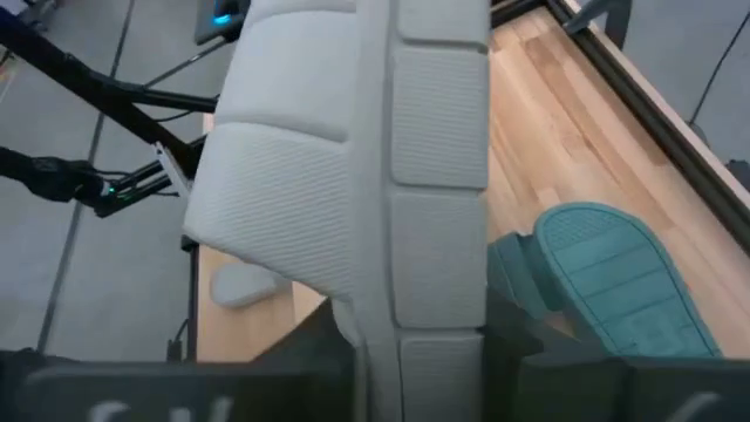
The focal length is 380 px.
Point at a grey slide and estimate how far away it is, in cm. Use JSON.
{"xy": [340, 185], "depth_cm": 7.7}
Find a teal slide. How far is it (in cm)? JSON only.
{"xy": [590, 269], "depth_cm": 36.5}
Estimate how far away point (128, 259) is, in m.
2.047
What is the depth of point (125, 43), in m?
3.427
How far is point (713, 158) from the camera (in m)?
0.439
